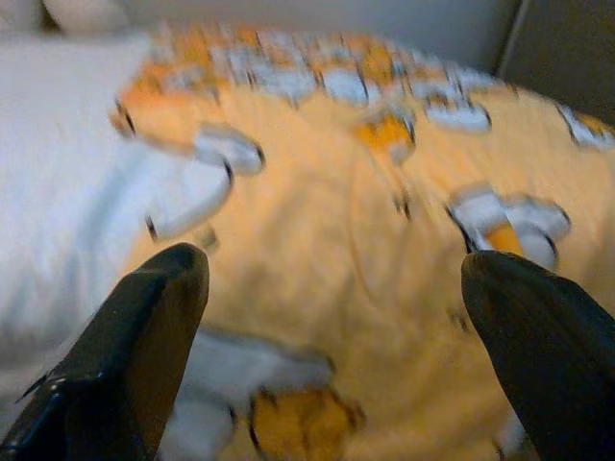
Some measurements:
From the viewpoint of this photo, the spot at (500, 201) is 18.1 inches away.
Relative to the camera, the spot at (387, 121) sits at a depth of 22.2 inches.
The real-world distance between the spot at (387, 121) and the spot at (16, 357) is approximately 20.2 inches.
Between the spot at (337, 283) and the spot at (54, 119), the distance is 20.0 inches.
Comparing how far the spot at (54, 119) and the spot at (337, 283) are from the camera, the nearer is the spot at (337, 283).
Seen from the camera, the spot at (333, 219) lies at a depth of 15.5 inches.
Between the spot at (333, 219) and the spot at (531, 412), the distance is 12.6 inches.
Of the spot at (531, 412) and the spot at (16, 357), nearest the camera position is the spot at (531, 412).
